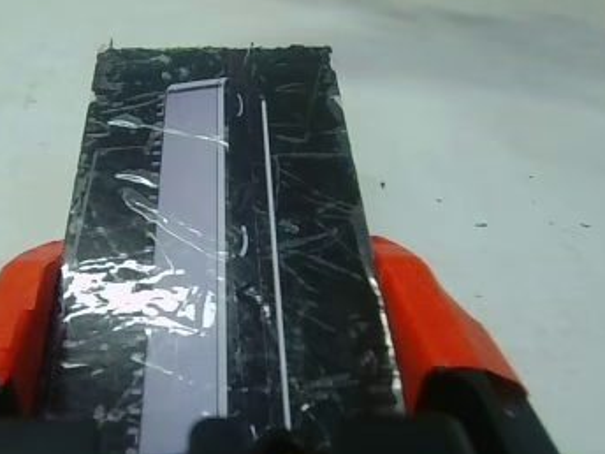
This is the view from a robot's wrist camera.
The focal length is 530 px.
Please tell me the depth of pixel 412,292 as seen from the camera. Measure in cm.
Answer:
10.2
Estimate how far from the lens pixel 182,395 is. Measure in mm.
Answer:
86
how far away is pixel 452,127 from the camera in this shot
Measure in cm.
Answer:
20.5
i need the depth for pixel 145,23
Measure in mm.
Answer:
210
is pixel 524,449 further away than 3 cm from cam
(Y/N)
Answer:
Y.
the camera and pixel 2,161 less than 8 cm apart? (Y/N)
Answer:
N.
